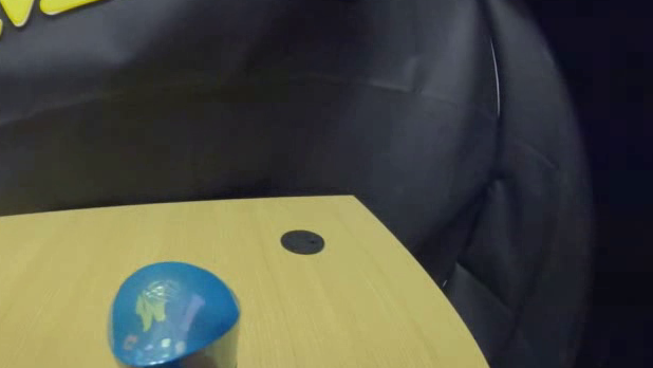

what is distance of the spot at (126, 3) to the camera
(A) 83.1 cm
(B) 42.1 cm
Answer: (B) 42.1 cm
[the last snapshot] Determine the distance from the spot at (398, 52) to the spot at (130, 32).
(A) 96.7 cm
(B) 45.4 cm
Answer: (B) 45.4 cm
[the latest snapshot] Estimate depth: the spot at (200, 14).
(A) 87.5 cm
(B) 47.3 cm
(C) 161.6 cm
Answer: (B) 47.3 cm
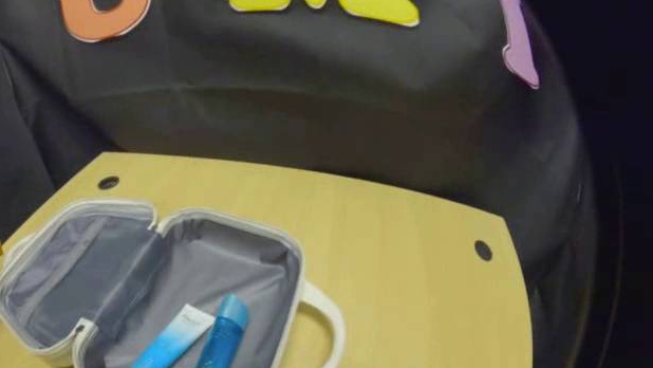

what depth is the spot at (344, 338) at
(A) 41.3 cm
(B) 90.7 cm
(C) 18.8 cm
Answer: (A) 41.3 cm
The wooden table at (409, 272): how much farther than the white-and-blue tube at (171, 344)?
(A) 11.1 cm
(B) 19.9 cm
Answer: (B) 19.9 cm
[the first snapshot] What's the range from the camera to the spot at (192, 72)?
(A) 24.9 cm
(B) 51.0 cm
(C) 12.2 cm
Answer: (B) 51.0 cm
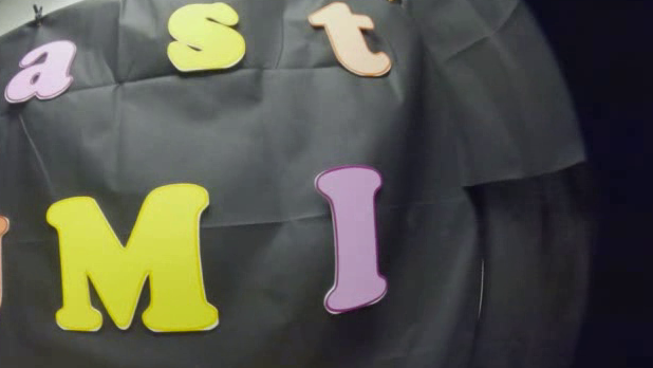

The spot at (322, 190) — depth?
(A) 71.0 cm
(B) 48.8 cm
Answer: (A) 71.0 cm
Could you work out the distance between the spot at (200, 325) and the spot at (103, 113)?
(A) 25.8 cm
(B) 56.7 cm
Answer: (B) 56.7 cm
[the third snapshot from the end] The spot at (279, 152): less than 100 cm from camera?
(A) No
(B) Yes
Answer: (B) Yes
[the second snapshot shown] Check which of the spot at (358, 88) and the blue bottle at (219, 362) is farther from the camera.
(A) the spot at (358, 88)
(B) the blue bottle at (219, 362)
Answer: (A) the spot at (358, 88)
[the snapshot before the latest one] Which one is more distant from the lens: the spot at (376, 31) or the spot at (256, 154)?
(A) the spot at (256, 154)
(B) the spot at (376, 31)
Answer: (A) the spot at (256, 154)
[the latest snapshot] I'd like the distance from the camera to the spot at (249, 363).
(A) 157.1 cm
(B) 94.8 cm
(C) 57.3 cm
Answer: (C) 57.3 cm
